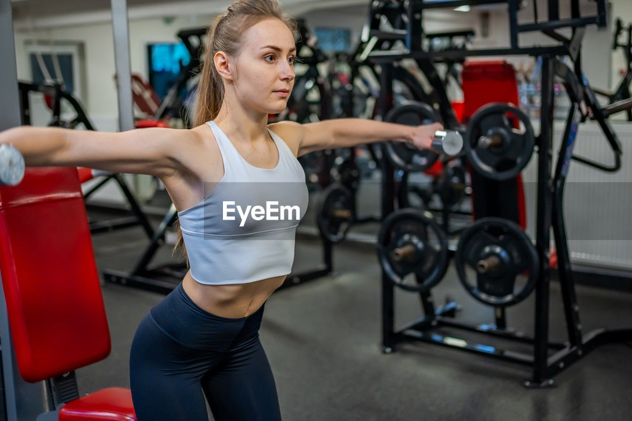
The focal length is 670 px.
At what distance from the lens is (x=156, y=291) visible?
14.7ft

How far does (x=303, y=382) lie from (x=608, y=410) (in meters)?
1.28

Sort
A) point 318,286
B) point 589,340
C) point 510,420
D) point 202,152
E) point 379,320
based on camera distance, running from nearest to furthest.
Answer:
point 202,152 → point 510,420 → point 589,340 → point 379,320 → point 318,286

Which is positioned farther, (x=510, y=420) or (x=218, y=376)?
(x=510, y=420)

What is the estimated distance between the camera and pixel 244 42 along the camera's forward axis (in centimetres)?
130

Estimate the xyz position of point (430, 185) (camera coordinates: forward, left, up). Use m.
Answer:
(5.99, -1.02, 0.23)

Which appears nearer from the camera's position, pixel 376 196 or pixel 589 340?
pixel 589 340

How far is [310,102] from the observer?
238 inches

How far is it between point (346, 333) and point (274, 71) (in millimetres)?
2544

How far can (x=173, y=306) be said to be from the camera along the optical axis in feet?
4.34

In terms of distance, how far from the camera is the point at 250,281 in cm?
130

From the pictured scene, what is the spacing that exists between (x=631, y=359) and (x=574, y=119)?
1201mm

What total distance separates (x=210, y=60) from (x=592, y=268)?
12.5 ft

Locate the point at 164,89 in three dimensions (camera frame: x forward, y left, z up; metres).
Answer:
(9.20, 2.08, 1.66)

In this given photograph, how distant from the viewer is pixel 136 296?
443 centimetres

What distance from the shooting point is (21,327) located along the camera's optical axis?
1553 mm

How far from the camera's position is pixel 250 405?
139 cm

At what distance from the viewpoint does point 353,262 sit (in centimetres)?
518

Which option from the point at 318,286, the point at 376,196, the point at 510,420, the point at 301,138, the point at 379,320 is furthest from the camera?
the point at 376,196

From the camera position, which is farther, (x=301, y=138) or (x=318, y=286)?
(x=318, y=286)

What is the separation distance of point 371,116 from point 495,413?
3.17m

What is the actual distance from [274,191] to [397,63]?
224 cm

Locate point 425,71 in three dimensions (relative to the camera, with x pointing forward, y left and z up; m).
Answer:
(3.30, -0.54, 0.68)
